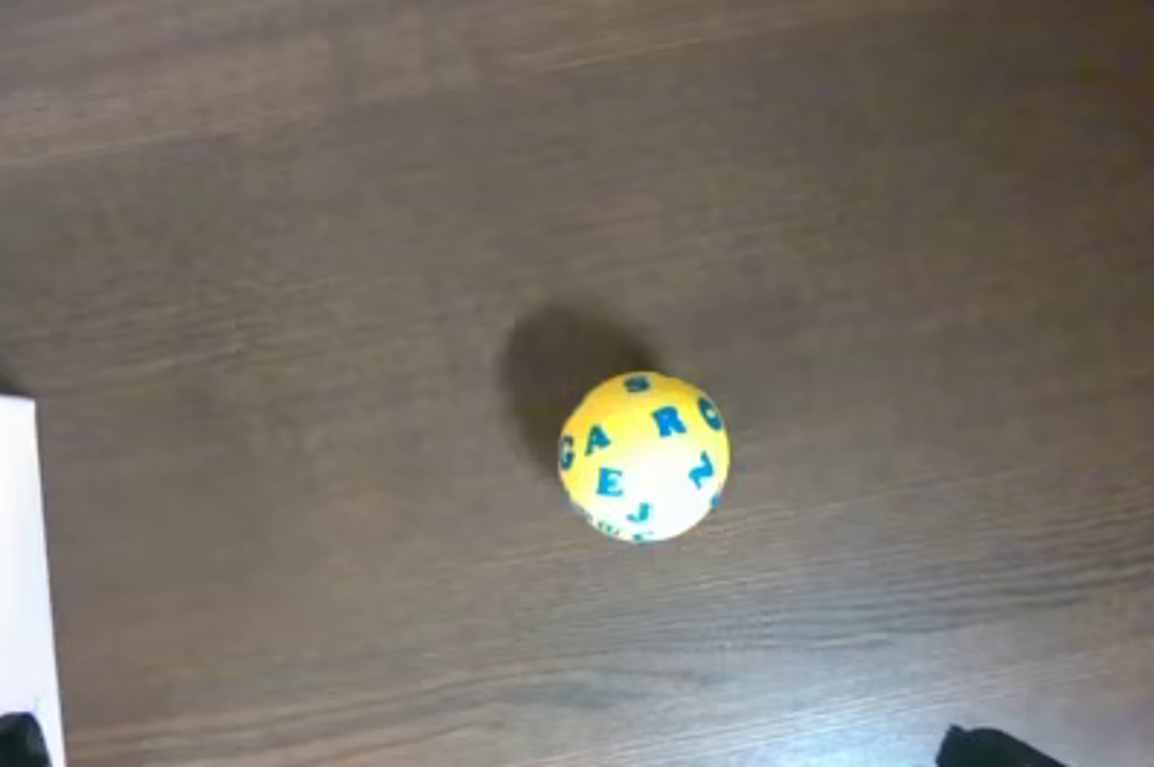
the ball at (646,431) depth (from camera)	13.6 inches
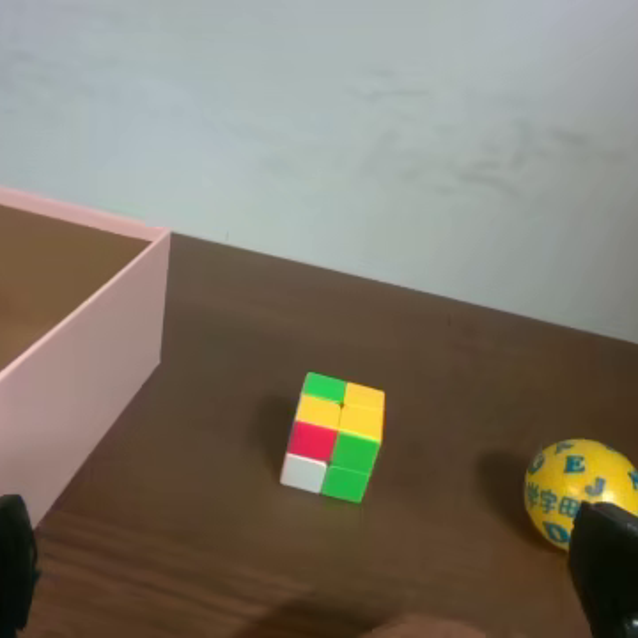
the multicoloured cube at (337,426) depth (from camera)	12.5 inches
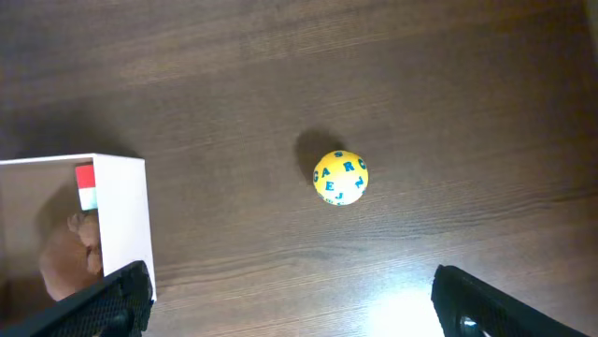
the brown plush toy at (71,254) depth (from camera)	13.0 inches
